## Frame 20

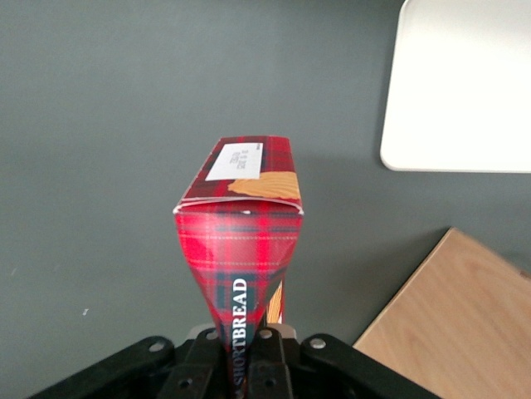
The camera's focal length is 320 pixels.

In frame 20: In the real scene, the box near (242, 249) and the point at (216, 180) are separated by 3 cm, point to point.
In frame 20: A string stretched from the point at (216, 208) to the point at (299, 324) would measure 62 cm.
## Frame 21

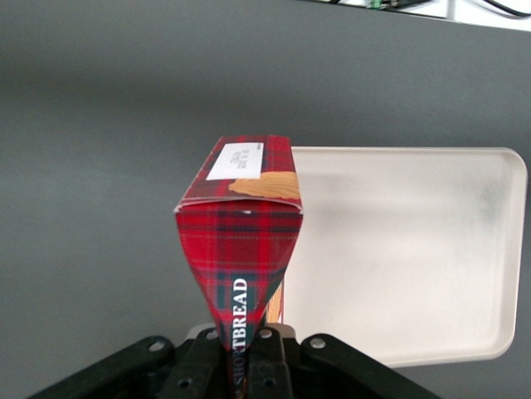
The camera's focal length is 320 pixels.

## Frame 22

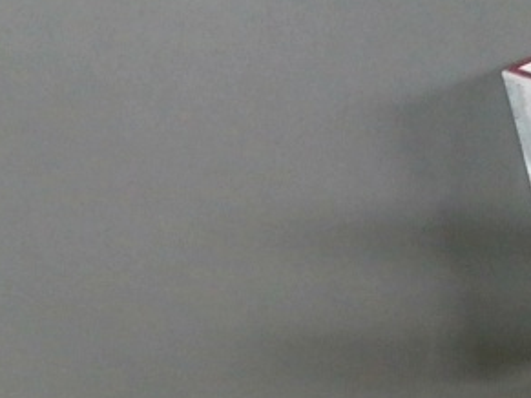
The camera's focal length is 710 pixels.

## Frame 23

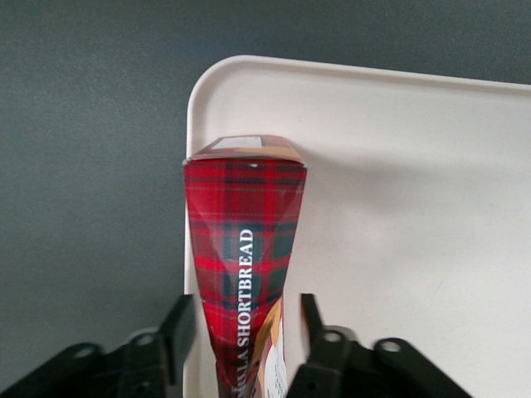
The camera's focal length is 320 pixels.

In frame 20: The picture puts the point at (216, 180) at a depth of 11 cm.
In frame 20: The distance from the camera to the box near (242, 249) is 10 cm.
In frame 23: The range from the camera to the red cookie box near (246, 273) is 11 cm.
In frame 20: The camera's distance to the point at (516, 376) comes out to 38 cm.
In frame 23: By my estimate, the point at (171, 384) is 12 cm from the camera.
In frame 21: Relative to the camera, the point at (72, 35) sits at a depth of 32 cm.
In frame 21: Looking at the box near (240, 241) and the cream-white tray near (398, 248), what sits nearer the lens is the box.
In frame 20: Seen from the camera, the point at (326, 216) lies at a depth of 58 cm.
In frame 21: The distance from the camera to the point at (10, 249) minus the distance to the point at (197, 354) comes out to 22 cm.
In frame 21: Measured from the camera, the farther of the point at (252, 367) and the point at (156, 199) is the point at (156, 199).
